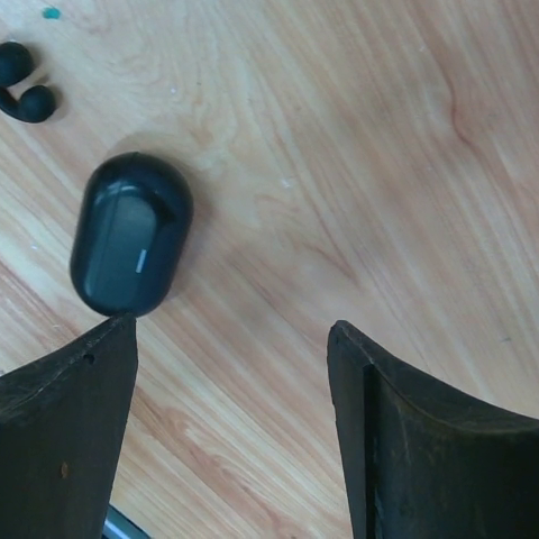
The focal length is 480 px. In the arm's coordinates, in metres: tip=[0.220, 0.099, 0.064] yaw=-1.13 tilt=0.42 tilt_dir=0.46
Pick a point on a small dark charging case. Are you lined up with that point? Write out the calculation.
Small dark charging case: at (137, 199)
Spot straight below the gripper: (237, 253)
Error right in the picture ≈ -0.032 m
Error up in the picture ≈ 0.030 m
Picture right, in the arm's axes = (cos(yaw), sin(yaw)) = (cos(-1.13), sin(-1.13)) = (0.427, -0.904)
Picture up, in the arm's axes = (-sin(yaw), cos(yaw)) = (0.904, 0.427)
Move = error right * picture right + error up * picture up = -0.032 * (0.427, -0.904) + 0.030 * (0.904, 0.427) = (0.013, 0.042) m
Target = tip + move = (0.220, 0.099) + (0.013, 0.042) = (0.233, 0.141) m
Length of the move = sqrt(0.013^2 + 0.042^2) = 0.044 m
Lined up (within 0.02 m)? 0.044 >= 0.02, so no
